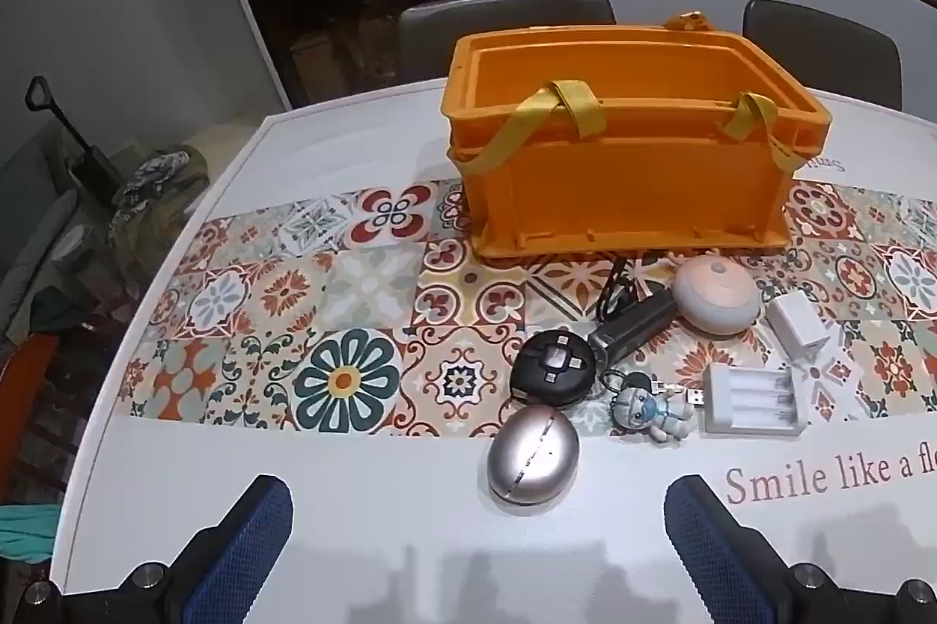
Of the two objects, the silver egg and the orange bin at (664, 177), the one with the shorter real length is the silver egg.
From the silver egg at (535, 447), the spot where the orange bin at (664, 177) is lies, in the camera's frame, 10.7 cm right, 18.8 cm up and 4.6 cm forward.
